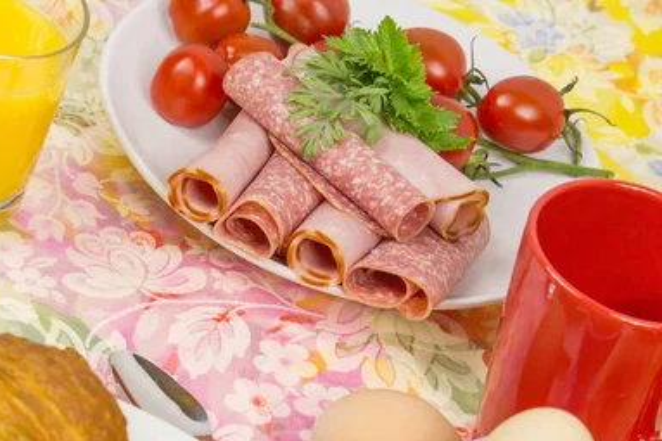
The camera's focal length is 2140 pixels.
In this image, the depth of the salami roll @ (331, 161) is roughly 92.3 centimeters.
distance from the spot at pixel (80, 433) to the salami roll @ (331, 161) is roughly 26.5 centimeters
The actual distance between the spot at pixel (152, 263) and the parsley sprig @ (369, 92) is close to 11.9 centimeters.
By my estimate, the parsley sprig @ (369, 92) is 92.3 centimeters from the camera.
The spot at pixel (481, 101) and the spot at pixel (465, 358) are 16.4 centimeters apart.
By my estimate, the spot at pixel (80, 433) is 70.3 centimeters from the camera.
